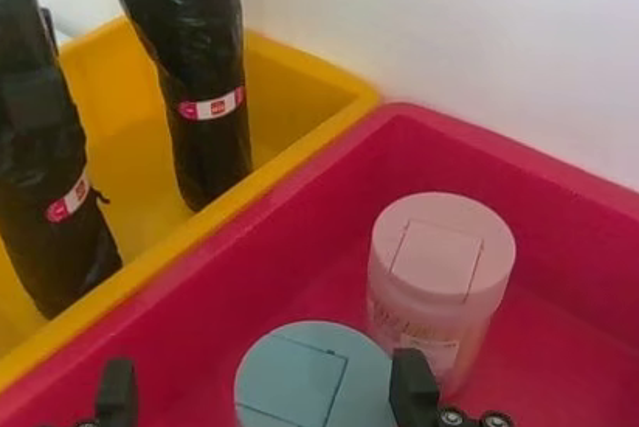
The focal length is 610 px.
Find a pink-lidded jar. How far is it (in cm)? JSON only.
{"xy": [439, 267], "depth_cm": 20.8}
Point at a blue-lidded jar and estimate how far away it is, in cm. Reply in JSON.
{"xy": [315, 423], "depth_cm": 17.2}
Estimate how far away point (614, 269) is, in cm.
25.1
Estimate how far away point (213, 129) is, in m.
0.302
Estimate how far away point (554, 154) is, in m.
0.265
